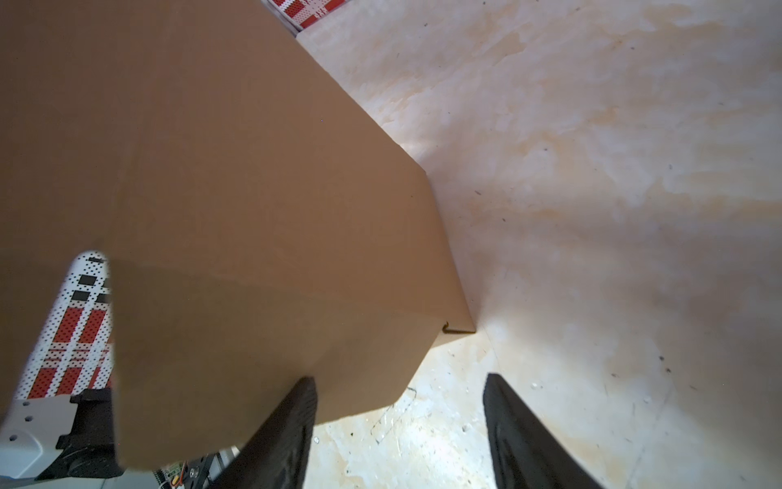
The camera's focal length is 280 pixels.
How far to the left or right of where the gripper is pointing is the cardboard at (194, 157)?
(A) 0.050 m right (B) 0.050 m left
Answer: B
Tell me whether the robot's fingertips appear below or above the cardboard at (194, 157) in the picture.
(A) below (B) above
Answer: A
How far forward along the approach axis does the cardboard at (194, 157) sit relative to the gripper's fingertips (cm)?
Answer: 0.9 cm.
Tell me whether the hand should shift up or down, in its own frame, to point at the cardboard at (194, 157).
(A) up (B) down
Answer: A
